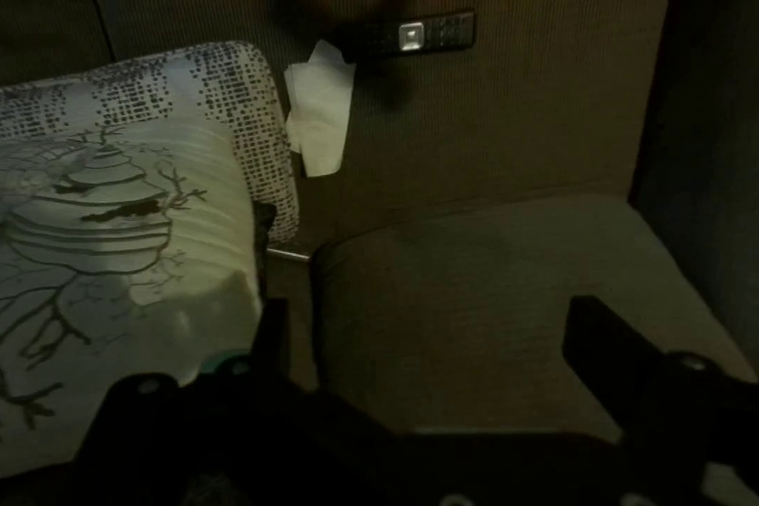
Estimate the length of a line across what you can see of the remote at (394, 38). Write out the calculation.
True size ≈ 20.9 cm
Edges: (332, 45), (475, 29)
Apparent size = √((475 - 332)² + (45 - 29)²) = 144 px
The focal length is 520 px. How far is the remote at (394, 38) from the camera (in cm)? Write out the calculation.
Distance = focal length · true size / apparent size = 520 · 20.9 / 144 = 75.5 cm
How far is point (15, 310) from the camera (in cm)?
32.8
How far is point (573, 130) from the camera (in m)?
0.850
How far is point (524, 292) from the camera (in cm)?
76.3
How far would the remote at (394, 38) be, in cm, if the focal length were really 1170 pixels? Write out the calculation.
Distance = focal length · true size / apparent size = 1170 · 20.9 / 144 = 169.8 cm
